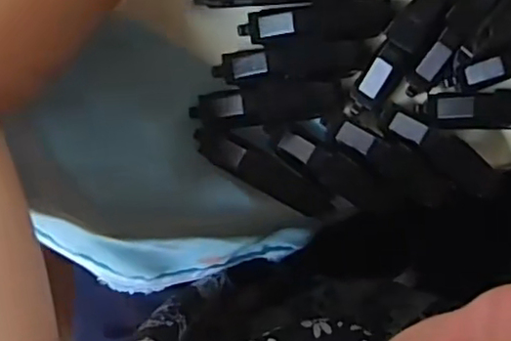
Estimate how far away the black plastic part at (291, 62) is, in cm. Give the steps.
Opposite edges: (213, 67), (369, 59)
Actual size: about 8.2 cm
Size in the image = sqrt((369 - 213)^2 + (67 - 59)^2) = 156 px
Focal length: about 610 px
Depth = focal length * actual size / size in the image = 610 * 8.2 / 156 = 32.1 cm
